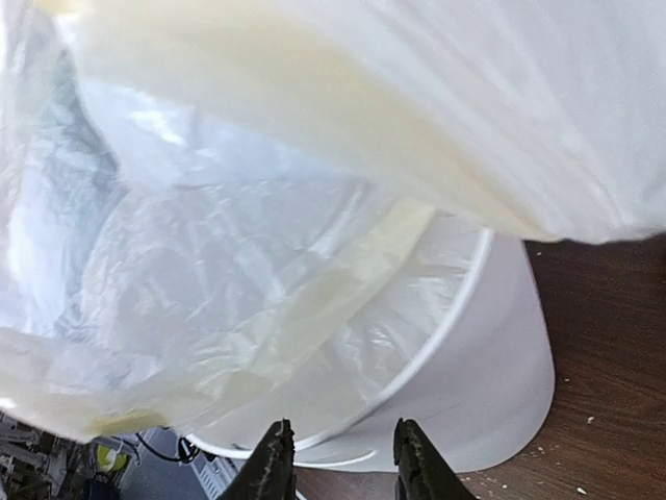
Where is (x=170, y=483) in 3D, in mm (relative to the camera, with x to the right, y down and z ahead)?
(-342, 478, 548)

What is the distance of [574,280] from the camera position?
33.3cm

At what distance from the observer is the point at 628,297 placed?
0.279 metres

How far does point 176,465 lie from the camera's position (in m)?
0.570

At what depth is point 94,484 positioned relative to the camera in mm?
627

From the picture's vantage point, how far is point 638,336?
0.252 metres

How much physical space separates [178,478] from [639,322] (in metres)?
0.778

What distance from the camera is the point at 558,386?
285 millimetres

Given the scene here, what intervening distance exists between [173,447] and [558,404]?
0.706 meters

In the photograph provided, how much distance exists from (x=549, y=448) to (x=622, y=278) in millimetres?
192

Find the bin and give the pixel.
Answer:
[501, 366]

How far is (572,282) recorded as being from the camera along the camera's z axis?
33.3 centimetres

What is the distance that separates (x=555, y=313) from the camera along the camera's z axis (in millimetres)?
330

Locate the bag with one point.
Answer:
(260, 208)

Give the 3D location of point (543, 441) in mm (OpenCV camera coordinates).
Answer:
(196, 185, 263)

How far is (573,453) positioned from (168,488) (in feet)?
2.319
